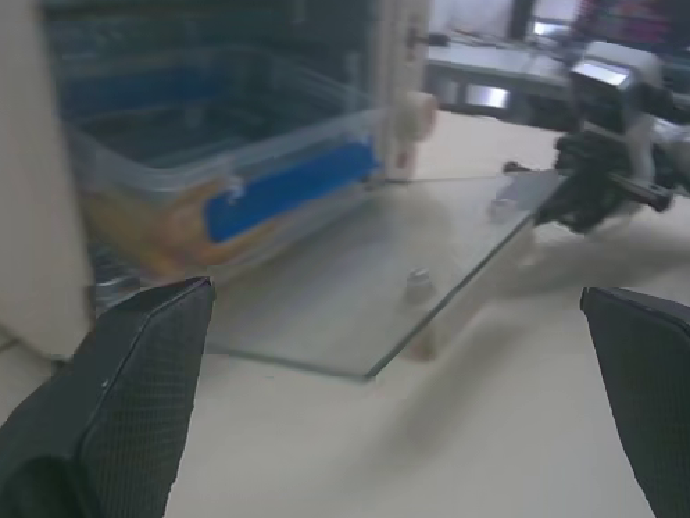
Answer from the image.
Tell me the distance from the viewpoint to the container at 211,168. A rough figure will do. Approx. 25 cm.
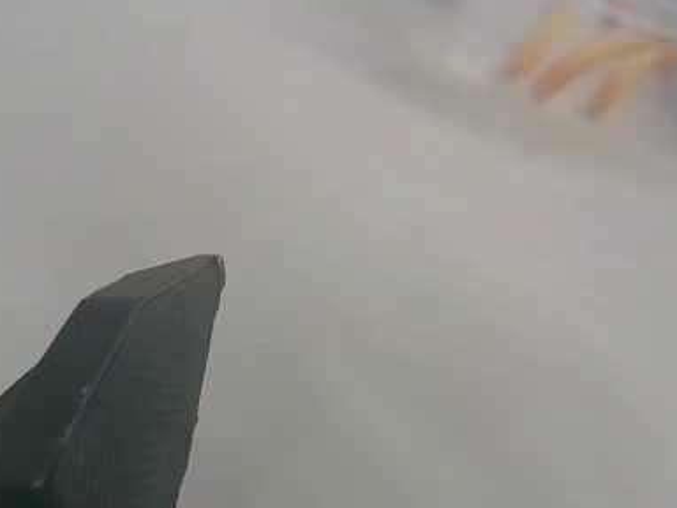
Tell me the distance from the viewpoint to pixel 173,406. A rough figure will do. Approx. 8 cm.
